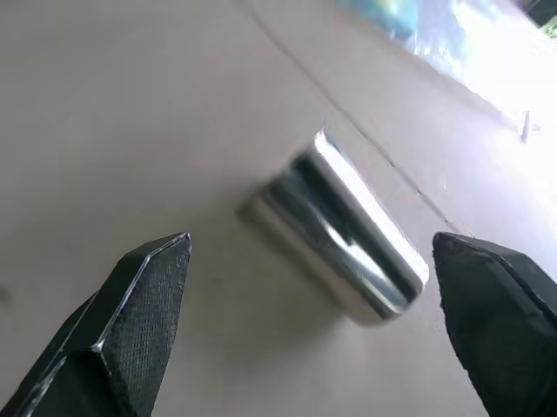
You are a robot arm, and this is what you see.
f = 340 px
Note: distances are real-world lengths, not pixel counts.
Point (x=319, y=176) from point (x=323, y=201), distance?
10 millimetres
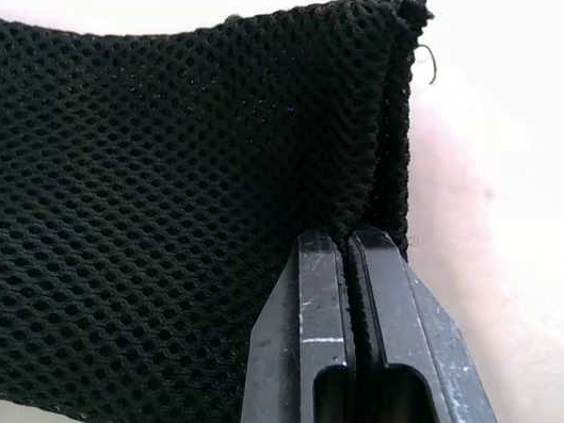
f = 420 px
Point (x=27, y=146) from point (x=480, y=177), distance?
a: 119 millimetres b: 63 millimetres
a
